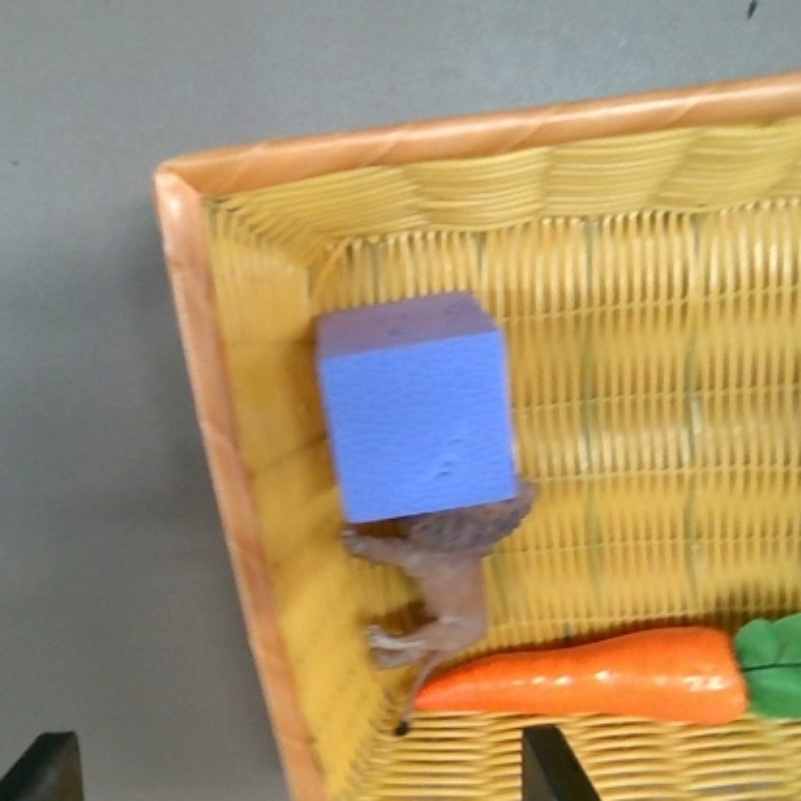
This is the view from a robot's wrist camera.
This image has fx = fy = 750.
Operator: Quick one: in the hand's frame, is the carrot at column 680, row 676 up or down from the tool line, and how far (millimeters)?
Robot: down by 45
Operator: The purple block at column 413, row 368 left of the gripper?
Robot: no
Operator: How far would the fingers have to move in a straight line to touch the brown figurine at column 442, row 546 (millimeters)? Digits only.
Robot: 144
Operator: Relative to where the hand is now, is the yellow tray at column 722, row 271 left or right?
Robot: right
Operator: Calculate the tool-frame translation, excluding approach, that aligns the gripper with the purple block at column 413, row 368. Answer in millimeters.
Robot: right by 30, up by 82
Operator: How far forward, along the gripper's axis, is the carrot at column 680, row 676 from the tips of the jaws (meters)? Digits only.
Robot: 0.144
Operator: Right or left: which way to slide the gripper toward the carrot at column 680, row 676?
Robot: right
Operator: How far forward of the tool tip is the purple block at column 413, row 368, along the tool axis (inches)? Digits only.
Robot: 3.3
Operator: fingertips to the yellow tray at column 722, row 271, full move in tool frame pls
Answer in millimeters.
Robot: right by 154, up by 120, forward by 135
